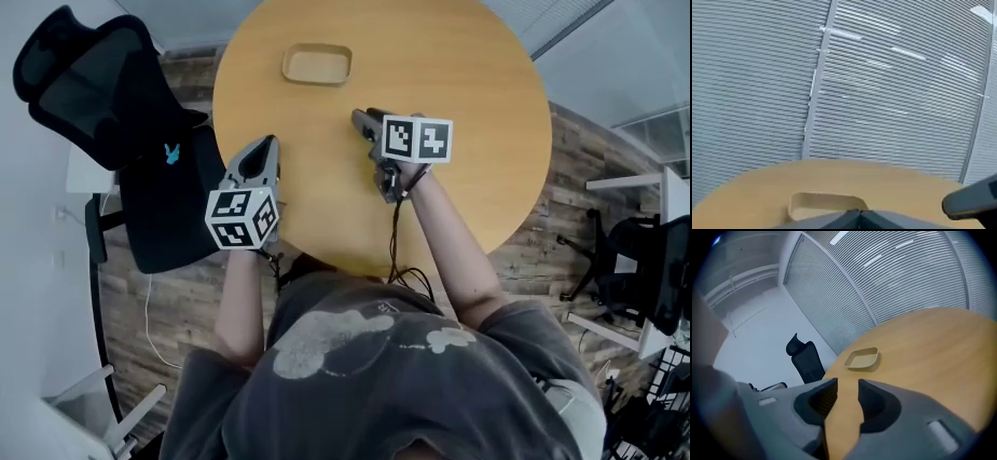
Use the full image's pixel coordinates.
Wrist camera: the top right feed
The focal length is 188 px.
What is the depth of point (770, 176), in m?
0.58
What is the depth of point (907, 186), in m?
0.74
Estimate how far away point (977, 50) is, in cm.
124.7
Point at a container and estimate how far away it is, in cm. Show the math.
Location: (827, 206)
Edge pixels: (788, 207), (858, 197)
Size in pixels = sqrt((858 - 788)**2 + (207 - 197)**2) = 71 px
Physical size ~ 17.6 cm
Distance = focal length * physical size / size in pixels = 188 * 17.6 / 71 = 46.6 cm
